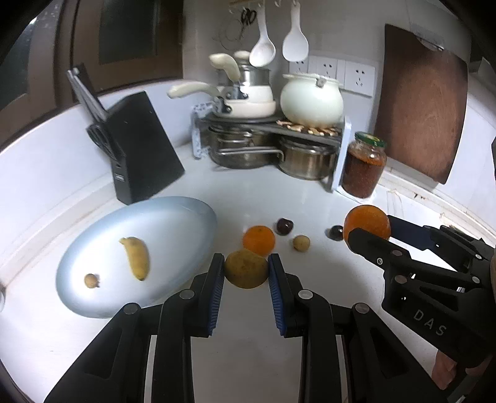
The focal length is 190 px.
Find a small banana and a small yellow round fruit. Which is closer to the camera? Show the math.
Small banana: pixel (136, 251), depth ≈ 24.3 cm
Small yellow round fruit: pixel (245, 269), depth ≈ 10.8 cm
Compare the depths: 10.8 < 24.3
Answer: small yellow round fruit
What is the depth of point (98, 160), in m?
0.338
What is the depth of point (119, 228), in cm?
30.4
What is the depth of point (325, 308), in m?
0.065
